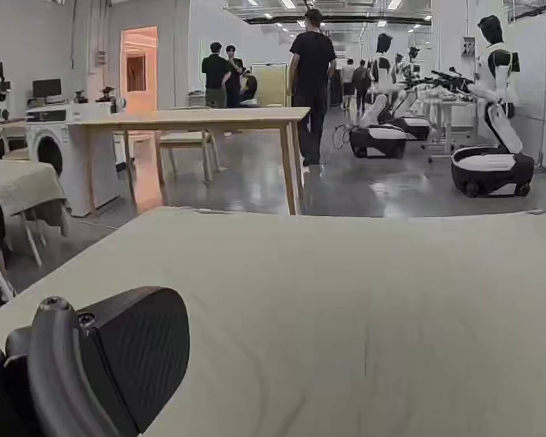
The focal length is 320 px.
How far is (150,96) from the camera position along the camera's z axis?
22.499 ft

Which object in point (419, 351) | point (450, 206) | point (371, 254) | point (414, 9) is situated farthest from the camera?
point (414, 9)

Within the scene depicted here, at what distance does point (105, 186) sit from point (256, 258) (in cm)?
216.1

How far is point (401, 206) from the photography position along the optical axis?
7.565ft

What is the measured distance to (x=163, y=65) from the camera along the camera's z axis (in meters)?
6.40

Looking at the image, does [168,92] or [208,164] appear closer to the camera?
[208,164]

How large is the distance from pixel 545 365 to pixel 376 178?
107.81 inches

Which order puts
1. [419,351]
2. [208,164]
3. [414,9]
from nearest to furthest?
[419,351], [208,164], [414,9]

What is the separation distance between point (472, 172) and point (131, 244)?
7.611 ft

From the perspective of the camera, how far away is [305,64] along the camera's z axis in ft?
10.31

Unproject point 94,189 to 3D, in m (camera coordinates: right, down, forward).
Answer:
(-1.448, -0.143, 2.419)

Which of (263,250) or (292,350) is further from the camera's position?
(263,250)

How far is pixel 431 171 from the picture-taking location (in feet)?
9.88

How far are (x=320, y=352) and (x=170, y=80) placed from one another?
7.07 meters

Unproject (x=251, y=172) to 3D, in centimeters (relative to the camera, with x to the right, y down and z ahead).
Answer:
(-24.1, -48.5, 350.7)

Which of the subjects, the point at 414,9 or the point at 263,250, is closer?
the point at 263,250

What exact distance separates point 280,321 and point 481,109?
8.064 ft

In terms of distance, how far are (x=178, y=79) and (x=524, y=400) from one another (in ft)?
23.87

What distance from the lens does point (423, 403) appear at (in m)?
0.43

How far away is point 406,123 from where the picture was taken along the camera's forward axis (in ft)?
13.88

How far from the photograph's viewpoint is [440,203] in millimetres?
2255

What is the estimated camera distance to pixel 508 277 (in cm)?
66.0

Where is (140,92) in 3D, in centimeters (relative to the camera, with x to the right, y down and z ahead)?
(-324.6, -264.6, 689.0)
